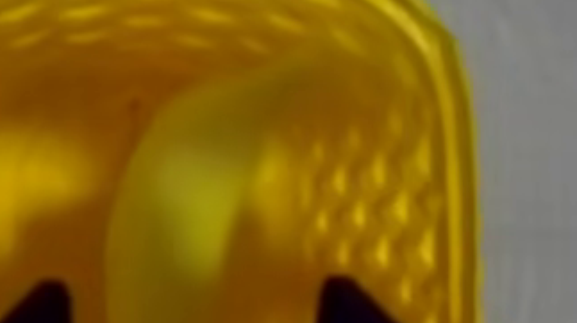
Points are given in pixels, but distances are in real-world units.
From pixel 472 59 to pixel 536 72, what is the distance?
4.1 centimetres

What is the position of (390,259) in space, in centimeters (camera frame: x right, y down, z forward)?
(3.5, 3.4, 23.7)

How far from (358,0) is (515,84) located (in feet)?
0.512

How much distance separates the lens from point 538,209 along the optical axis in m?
0.336

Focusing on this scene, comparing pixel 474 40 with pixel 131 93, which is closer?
pixel 131 93

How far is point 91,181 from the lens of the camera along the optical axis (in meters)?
0.264

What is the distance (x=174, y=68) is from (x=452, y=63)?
10.1cm

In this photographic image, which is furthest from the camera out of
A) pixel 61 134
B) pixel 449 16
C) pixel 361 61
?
pixel 449 16

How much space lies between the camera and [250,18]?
23.0 centimetres

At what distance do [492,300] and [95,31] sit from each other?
8.60 inches

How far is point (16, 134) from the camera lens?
0.249 m

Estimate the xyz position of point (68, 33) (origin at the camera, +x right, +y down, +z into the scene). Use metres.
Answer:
(-0.073, -0.043, 0.221)

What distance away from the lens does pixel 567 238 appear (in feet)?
1.114

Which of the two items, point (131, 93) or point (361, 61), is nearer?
point (361, 61)

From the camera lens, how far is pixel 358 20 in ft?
0.734

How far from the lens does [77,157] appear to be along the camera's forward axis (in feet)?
0.863

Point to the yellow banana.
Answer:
(163, 247)

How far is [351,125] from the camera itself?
0.795 ft
